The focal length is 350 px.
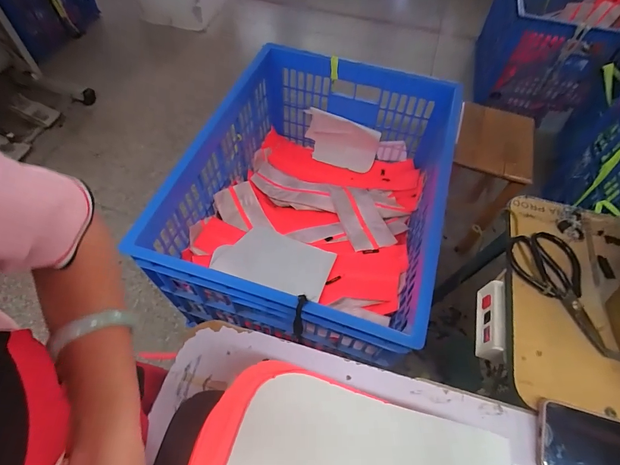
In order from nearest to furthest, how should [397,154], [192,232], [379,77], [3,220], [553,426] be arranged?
[3,220]
[553,426]
[192,232]
[379,77]
[397,154]

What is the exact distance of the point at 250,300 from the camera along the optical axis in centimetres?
72.5

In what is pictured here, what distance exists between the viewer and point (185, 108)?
1718 millimetres

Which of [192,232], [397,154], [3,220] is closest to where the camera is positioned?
[3,220]

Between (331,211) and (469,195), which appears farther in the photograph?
(469,195)

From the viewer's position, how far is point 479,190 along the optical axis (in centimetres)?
128.8

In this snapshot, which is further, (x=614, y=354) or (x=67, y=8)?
(x=67, y=8)

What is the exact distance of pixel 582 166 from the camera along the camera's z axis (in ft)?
4.437

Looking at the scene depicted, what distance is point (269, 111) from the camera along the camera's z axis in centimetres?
120.1

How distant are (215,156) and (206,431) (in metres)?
0.760

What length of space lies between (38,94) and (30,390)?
75.88 inches

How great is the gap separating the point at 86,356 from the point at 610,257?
69.3 cm

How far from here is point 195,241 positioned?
3.054 ft

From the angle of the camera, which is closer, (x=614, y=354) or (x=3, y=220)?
(x=3, y=220)

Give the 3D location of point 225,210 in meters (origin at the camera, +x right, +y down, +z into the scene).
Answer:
(-0.248, -0.063, 1.016)

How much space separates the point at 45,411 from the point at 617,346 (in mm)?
628

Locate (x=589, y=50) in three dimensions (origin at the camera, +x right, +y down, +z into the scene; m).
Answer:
(1.186, -0.775, 1.533)

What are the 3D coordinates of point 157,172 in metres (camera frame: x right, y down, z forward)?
(-0.643, -0.252, 1.474)

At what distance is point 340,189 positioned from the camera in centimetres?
119.0

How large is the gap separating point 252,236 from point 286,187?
11.16 inches

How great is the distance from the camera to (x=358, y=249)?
99.9 cm

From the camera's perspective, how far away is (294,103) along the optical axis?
120.7 centimetres

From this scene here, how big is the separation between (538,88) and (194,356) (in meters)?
1.941
